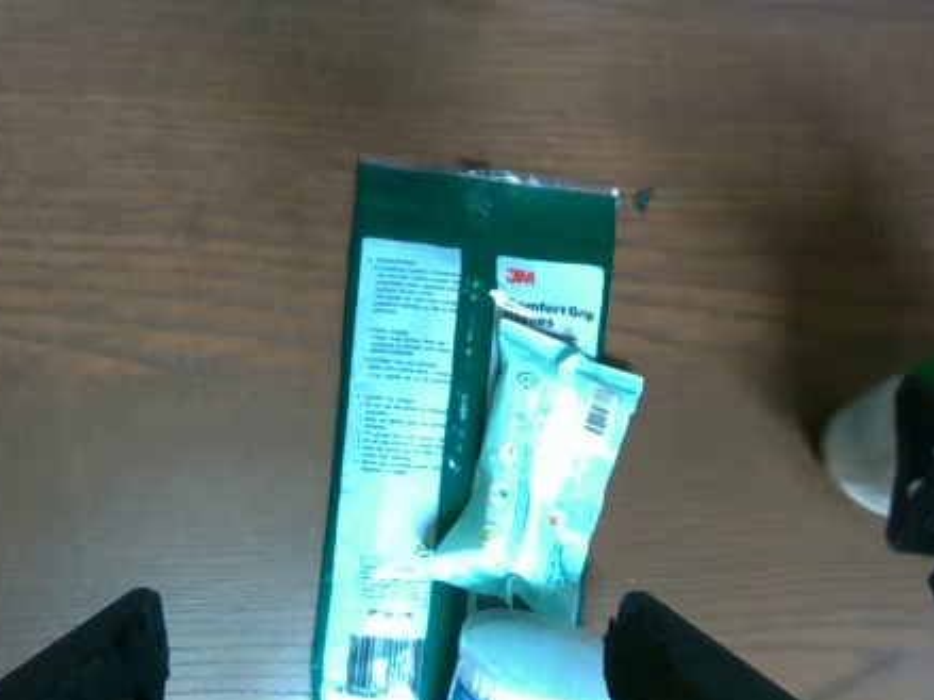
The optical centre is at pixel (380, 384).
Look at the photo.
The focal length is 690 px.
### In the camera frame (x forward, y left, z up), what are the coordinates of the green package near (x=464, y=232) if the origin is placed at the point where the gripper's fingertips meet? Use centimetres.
(26.2, -4.4, 11.2)

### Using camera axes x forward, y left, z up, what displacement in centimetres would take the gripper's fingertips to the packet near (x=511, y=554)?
(22.7, -6.2, -4.5)

